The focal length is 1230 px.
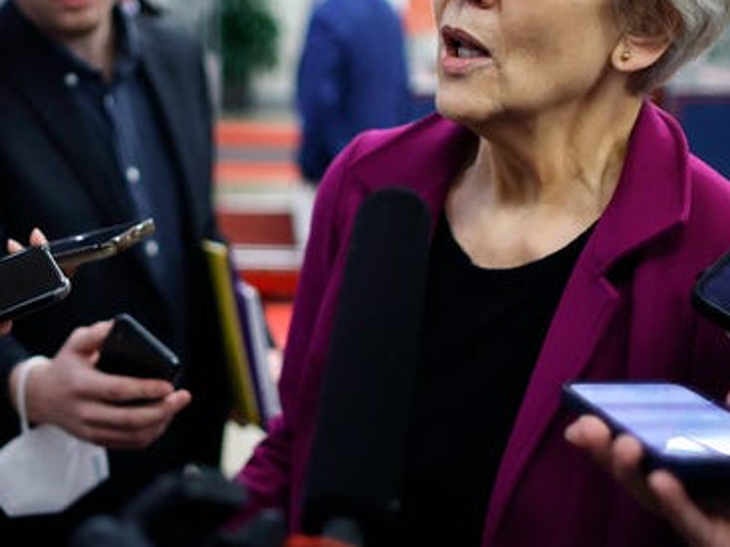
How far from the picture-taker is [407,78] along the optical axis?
6020 millimetres

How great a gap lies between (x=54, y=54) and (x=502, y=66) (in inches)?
45.8

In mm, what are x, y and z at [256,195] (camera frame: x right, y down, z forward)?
(-821, -587, 9213)

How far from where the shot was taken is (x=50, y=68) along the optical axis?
7.44 ft

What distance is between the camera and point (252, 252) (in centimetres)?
659

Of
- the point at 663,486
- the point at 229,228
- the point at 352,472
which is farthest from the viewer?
the point at 229,228

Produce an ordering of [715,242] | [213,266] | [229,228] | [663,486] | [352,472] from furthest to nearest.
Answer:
[229,228], [213,266], [715,242], [663,486], [352,472]

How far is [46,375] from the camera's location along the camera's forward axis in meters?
1.73

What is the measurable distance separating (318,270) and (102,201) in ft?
2.74

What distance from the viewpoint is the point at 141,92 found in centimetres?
242

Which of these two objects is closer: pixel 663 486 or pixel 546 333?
pixel 663 486

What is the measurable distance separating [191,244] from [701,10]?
122 centimetres

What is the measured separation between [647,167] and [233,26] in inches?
498

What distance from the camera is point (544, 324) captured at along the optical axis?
1.38 meters

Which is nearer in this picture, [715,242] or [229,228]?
[715,242]

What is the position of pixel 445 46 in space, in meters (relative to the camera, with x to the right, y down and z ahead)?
(0.09, -0.26, 1.45)

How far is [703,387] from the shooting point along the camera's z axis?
1.33 meters

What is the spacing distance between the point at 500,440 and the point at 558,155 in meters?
0.34

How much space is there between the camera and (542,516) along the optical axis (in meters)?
1.28

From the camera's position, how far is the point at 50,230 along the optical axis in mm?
2173

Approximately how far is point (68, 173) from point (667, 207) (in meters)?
1.23

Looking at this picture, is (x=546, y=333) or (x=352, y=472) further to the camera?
(x=546, y=333)

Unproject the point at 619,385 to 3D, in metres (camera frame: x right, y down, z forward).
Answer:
(0.22, 0.10, 1.14)
